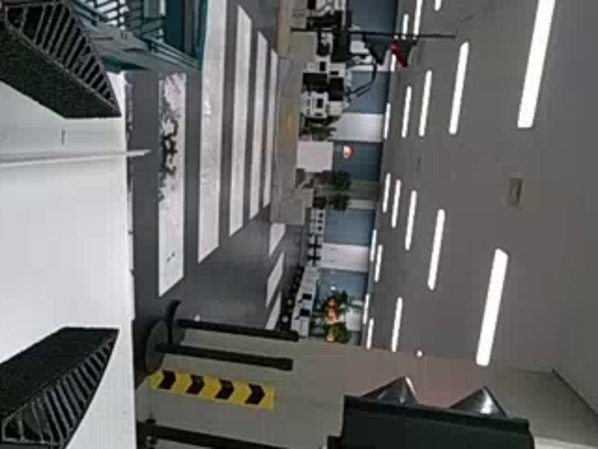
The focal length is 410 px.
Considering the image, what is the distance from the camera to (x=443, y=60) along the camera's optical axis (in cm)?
706.3

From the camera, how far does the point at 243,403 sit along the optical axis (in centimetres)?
241.1

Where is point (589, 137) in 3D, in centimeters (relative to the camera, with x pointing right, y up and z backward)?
(194.1, 58.5, -287.8)

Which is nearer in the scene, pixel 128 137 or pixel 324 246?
pixel 128 137

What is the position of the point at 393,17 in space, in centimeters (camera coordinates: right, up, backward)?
(276.9, 613.8, -1221.8)

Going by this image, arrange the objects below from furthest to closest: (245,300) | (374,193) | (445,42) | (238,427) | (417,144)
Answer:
1. (374,193)
2. (417,144)
3. (445,42)
4. (245,300)
5. (238,427)

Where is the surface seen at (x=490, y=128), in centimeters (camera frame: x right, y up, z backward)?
(211.5, 107.3, -468.2)

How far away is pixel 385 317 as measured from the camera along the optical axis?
10.266 metres

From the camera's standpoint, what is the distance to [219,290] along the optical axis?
3.967 meters

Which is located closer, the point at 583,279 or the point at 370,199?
the point at 583,279

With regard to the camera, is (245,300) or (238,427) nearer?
(238,427)

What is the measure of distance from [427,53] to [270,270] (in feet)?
17.820

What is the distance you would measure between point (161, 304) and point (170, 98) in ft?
4.287

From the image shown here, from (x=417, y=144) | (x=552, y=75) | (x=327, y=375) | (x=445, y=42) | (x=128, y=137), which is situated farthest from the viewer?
(x=417, y=144)

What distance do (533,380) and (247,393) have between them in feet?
6.330

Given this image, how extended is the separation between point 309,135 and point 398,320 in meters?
4.373

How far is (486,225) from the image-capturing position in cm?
452.4

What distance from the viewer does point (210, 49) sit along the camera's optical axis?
9.931 feet

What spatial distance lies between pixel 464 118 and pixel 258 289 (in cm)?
377.8

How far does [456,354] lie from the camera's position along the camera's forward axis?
5.040 meters

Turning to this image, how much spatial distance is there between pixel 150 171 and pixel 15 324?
77.88 inches

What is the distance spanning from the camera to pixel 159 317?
2549mm

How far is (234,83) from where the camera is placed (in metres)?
3.777
